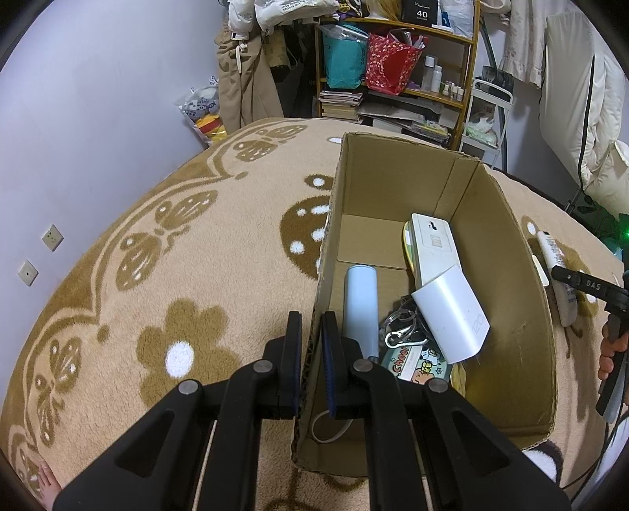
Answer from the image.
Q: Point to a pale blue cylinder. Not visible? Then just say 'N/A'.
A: x=360, y=303
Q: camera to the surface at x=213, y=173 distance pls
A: That's 37.8 centimeters.
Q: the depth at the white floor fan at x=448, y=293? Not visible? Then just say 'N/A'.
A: N/A
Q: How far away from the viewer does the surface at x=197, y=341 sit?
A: 19.3 centimeters or so.
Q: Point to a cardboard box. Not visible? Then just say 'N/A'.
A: x=510, y=315
